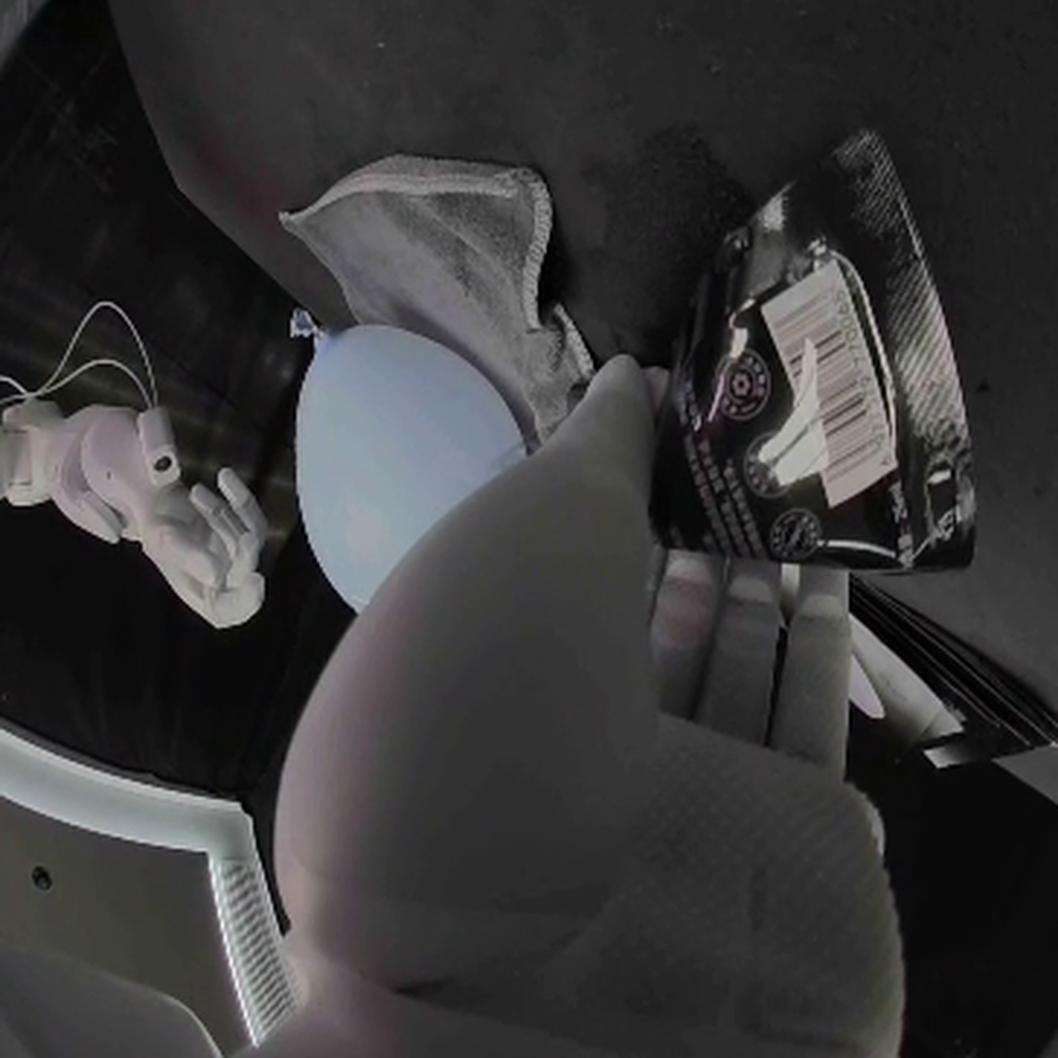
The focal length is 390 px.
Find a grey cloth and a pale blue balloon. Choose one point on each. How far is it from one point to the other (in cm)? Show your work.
Grey cloth: pixel (437, 231), depth: about 15.6 cm
Pale blue balloon: pixel (408, 463), depth: about 22.8 cm
Difference across the image: about 8.4 cm
Depth difference = 22.8 - 15.6 = 7.2 cm
Distance = sqrt(difference across the image^2 + depth difference^2) = sqrt(8.4^2 + 7.2^2) = 11.1 cm
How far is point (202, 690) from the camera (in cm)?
107.7
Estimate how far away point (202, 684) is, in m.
1.074
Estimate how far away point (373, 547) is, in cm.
23.1
